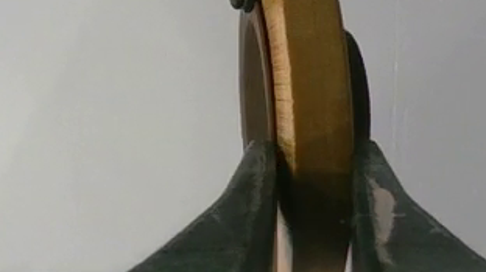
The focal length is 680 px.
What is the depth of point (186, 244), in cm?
8.7
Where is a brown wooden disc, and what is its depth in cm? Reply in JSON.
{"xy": [301, 5], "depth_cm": 13.4}
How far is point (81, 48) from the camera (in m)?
0.668
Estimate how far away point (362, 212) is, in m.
0.099
